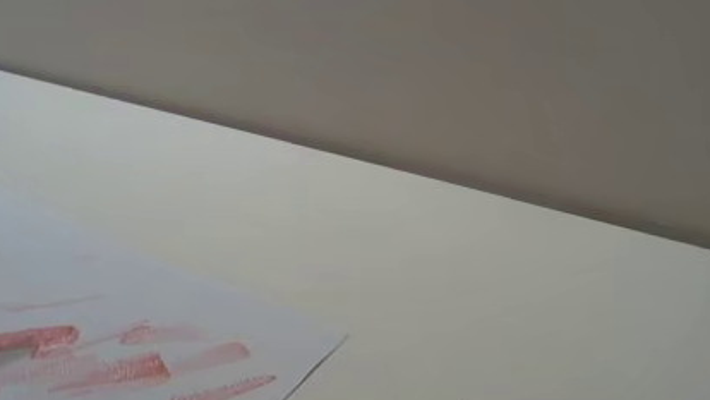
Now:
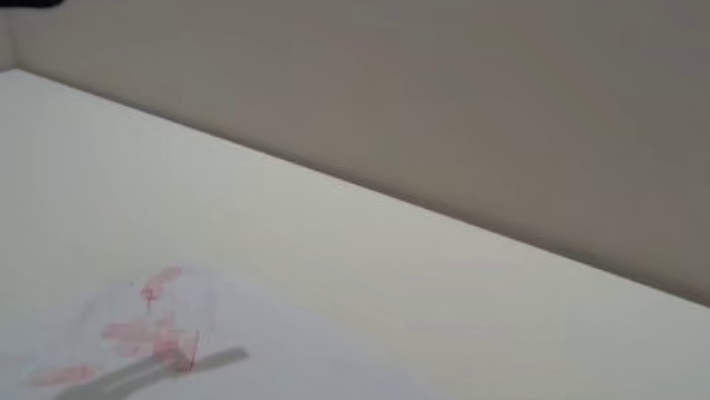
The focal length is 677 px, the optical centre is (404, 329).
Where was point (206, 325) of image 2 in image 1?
out of view
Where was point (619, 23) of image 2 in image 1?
out of view
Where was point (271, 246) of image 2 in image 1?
[29, 160]
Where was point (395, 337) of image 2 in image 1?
[143, 227]
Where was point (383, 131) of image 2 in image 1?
[143, 43]
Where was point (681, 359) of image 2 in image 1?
[411, 223]
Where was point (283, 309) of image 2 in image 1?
[34, 214]
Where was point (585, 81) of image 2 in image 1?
out of view
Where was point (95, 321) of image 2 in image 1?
out of view
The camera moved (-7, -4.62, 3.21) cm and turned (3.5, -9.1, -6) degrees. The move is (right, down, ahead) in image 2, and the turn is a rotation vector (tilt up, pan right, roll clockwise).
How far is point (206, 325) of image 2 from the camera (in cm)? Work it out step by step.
Same point in image 1: out of view, so can't triangulate
Depth by eye ≈ 34.8 cm
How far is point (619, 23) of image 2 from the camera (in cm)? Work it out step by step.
Same point in image 1: out of view, so can't triangulate
Depth by eye ≈ 34.6 cm
